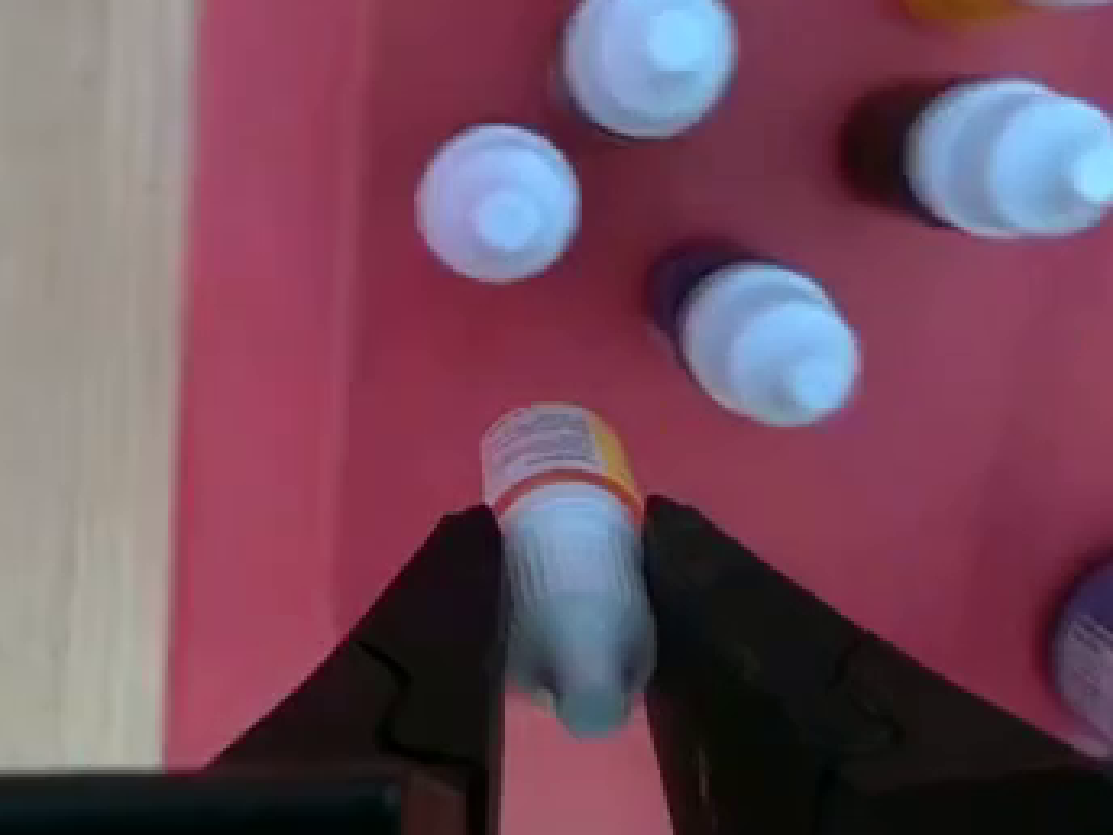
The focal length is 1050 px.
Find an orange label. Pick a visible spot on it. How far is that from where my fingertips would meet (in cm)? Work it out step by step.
Where the fingertips would meet: at (559, 536), depth: about 11.0 cm
Orange label: at (558, 461), depth: about 10.7 cm
Forward = object depth - fingertip depth = 10.7 - 11.0 = -0.3 cm
Right of the fingertips: about 0.0 cm
Down from the fingertips: about -0.8 cm
Distance = sqrt(forward^2 + right^2 + down^2) = sqrt((-0.3)^2 + 0.0^2 + (-0.8)^2) = 0.9 cm
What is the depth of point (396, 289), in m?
0.153
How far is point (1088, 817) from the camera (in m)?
0.038
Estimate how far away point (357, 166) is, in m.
0.149
